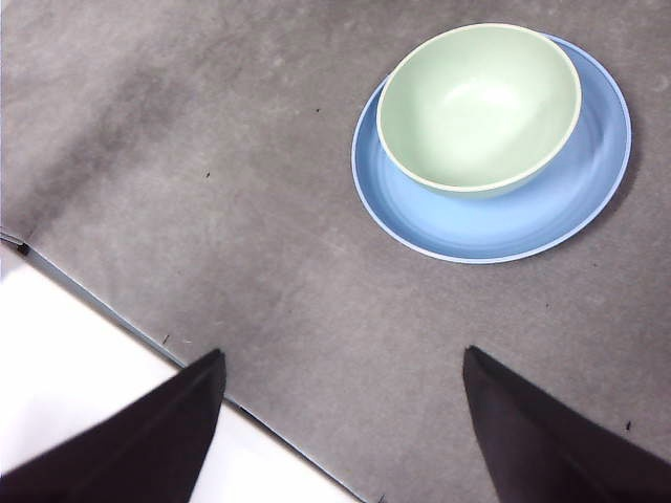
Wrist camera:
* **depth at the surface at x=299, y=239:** 403 mm
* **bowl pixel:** x=476, y=105
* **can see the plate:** Yes
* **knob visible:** No
